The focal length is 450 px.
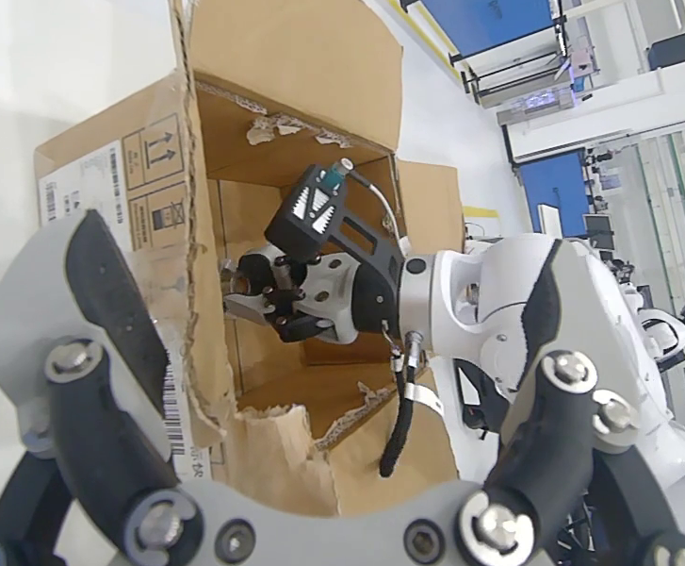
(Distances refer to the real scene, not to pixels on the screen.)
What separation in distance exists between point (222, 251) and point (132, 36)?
0.23 metres

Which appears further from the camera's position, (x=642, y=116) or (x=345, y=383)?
(x=642, y=116)

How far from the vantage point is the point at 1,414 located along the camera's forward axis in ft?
0.92

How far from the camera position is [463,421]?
3.16 metres

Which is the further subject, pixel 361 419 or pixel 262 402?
pixel 262 402

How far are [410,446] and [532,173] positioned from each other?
633.1 cm

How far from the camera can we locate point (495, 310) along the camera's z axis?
309 millimetres

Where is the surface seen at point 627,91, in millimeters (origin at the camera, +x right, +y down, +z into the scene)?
(3135, -2097, 4716)

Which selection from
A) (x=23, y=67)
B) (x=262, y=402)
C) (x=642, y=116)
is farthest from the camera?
(x=642, y=116)

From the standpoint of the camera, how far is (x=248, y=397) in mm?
456

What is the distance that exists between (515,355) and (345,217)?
14.4 centimetres

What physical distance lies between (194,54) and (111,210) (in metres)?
0.11

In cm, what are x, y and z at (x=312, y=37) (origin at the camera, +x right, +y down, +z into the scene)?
(-2.2, -18.5, 31.8)

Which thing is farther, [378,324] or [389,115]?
[389,115]

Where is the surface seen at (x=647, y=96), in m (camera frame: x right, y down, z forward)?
(3.278, -1.982, 4.593)

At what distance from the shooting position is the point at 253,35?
0.860ft

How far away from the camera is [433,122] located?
3.65 m

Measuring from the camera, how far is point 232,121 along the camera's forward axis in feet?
1.01

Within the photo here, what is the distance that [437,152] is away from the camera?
3.60 metres

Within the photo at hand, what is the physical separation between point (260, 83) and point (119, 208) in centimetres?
11.7

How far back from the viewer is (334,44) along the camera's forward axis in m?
0.34

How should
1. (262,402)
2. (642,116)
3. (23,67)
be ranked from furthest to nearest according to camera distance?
(642,116) → (262,402) → (23,67)

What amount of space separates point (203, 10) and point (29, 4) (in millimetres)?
201
